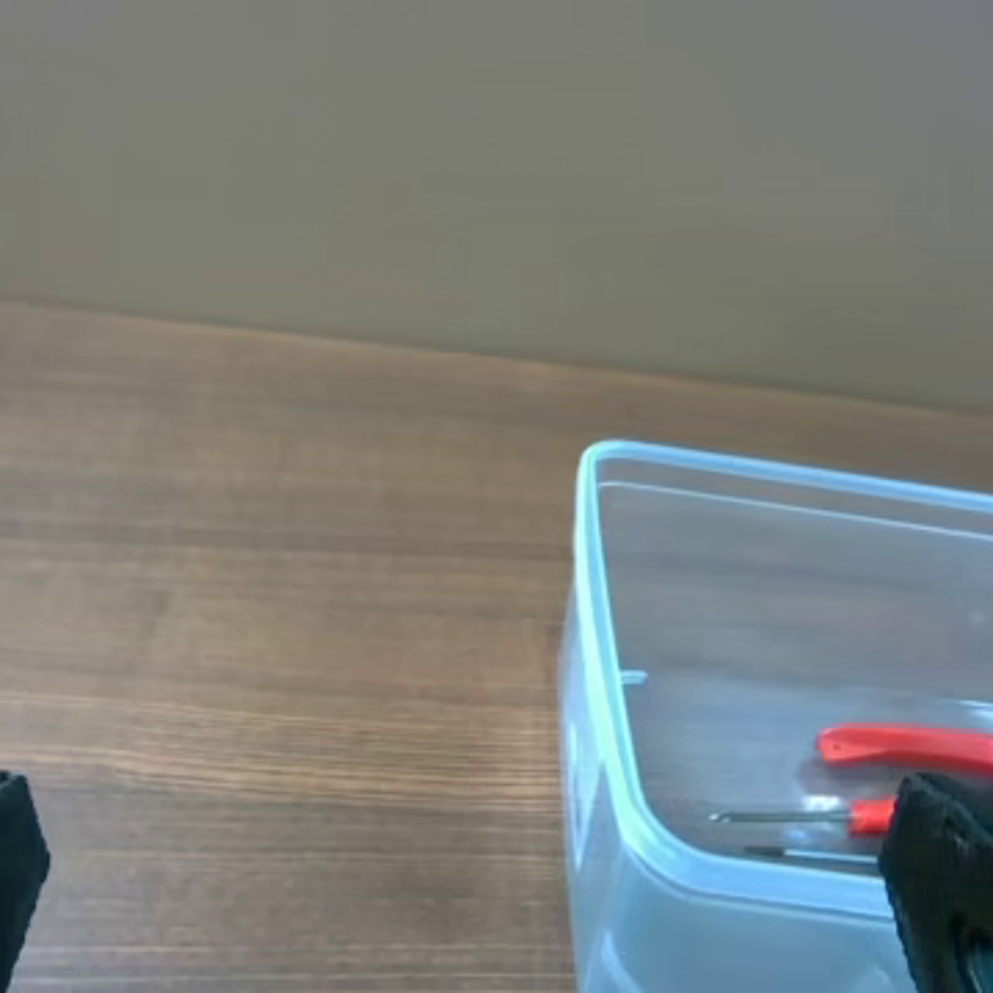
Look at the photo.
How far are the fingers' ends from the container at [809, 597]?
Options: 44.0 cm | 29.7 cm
29.7 cm
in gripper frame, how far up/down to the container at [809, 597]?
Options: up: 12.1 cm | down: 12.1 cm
down: 12.1 cm
